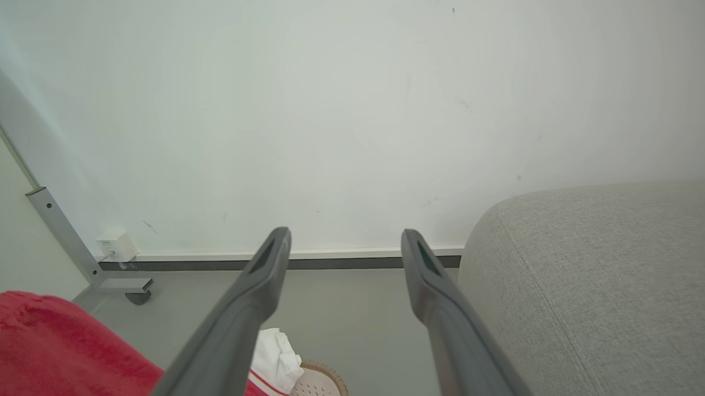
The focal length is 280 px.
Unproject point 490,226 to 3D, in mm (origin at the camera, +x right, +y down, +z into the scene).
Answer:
(194, 40, 394)

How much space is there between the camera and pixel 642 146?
559 mm

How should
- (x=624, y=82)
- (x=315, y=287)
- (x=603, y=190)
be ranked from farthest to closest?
(x=315, y=287) → (x=624, y=82) → (x=603, y=190)

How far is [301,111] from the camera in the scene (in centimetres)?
62.9

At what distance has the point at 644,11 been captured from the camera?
1.518 feet

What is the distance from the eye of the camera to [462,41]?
52.9 centimetres

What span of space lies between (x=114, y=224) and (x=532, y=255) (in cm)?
112.0

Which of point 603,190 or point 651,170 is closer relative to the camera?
point 603,190

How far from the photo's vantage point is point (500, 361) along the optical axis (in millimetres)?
58

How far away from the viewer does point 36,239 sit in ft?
2.121

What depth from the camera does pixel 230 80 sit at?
2.028ft

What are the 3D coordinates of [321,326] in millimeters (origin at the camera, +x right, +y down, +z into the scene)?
(-76, 308, 648)

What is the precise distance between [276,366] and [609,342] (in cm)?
40.0

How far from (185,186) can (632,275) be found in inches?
35.05

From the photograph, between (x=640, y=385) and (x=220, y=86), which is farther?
(x=220, y=86)

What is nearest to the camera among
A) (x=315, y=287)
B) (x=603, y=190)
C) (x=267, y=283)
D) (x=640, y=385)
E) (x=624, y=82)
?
(x=267, y=283)

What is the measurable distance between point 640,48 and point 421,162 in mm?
435

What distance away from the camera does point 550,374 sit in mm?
212

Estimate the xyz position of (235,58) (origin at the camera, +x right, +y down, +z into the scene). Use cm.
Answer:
(-24.7, -29.2, 59.8)

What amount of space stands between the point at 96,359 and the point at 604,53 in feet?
2.649

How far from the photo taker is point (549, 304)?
0.250m

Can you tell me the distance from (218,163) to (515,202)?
2.175 ft
